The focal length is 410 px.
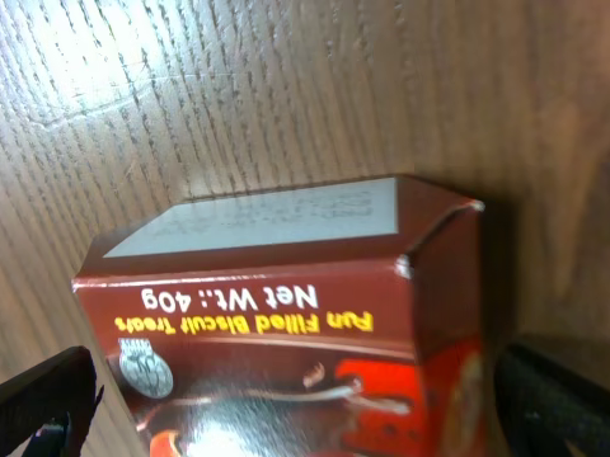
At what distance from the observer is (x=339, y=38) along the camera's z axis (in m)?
0.083

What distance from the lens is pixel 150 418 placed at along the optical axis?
85 millimetres

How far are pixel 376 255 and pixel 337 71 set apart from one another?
44 mm

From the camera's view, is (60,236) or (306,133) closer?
(306,133)

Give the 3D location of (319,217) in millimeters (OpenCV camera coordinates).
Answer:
(3, -2, 80)

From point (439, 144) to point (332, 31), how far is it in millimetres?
32

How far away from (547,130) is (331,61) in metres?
0.045

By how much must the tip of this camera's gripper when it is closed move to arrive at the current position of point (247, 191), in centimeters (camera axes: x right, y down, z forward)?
(-1.0, -4.4, 0.6)

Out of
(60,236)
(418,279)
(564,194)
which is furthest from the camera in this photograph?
(60,236)

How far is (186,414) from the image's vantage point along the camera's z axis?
0.082 m

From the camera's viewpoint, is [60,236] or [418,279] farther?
[60,236]

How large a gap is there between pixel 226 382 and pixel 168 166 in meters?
0.055

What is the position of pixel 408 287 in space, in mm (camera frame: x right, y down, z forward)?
(15, 9, 61)

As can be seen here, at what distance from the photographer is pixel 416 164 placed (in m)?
0.090

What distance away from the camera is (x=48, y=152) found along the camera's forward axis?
0.357ft

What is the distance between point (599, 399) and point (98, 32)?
123 mm

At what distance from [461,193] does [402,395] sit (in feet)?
0.148

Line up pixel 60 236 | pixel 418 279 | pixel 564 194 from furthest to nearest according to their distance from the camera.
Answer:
pixel 60 236 > pixel 564 194 > pixel 418 279

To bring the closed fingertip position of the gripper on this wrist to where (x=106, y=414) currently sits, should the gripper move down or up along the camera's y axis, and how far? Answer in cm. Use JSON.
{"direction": "down", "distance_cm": 3.5}

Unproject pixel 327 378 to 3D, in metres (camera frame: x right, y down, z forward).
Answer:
(0.004, 0.026, 0.070)

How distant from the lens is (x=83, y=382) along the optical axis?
9.0 centimetres

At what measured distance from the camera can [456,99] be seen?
8.3 centimetres

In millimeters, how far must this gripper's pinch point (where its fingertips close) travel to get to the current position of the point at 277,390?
22

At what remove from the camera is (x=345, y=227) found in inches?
2.89

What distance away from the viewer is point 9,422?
6.8 centimetres

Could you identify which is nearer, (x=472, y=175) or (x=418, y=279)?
(x=418, y=279)

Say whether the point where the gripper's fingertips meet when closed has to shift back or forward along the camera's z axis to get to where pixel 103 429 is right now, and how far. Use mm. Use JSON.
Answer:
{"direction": "forward", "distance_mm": 60}
